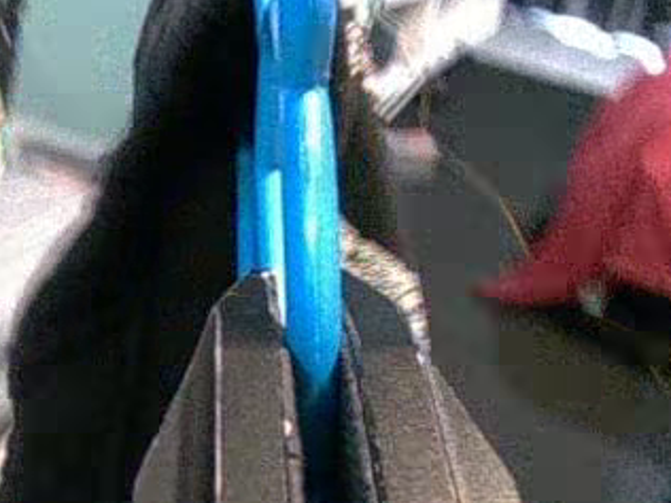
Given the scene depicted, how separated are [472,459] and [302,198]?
0.030m

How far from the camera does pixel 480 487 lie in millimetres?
73

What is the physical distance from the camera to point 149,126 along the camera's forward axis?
125 mm

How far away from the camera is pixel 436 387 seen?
0.080m

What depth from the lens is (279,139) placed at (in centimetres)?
9.8

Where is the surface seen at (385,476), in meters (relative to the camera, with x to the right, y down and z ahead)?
(0.004, 0.018, 0.071)

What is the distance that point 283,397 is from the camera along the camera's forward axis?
0.250 ft

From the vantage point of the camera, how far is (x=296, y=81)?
0.307 ft

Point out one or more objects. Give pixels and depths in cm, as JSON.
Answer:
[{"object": "blue stem", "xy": [300, 5], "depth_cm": 9.0}]

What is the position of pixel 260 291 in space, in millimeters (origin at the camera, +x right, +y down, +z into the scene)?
(-8, 4, 89)

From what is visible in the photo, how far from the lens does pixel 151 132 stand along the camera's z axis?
125mm

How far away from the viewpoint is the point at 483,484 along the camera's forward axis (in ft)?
0.239
